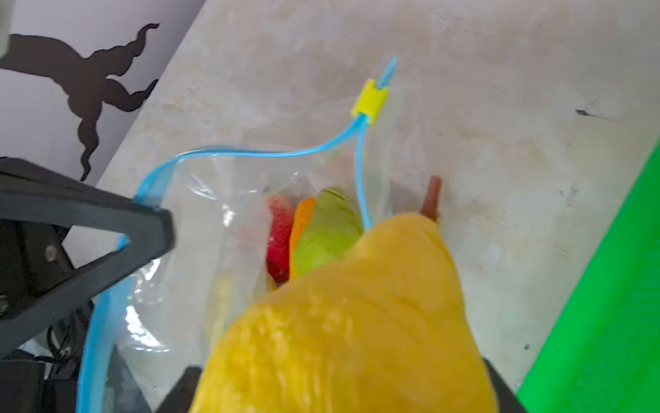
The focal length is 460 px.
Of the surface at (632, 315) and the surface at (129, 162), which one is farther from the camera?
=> surface at (129, 162)
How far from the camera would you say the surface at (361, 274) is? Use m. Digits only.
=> 0.082
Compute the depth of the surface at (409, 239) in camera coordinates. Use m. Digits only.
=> 0.091
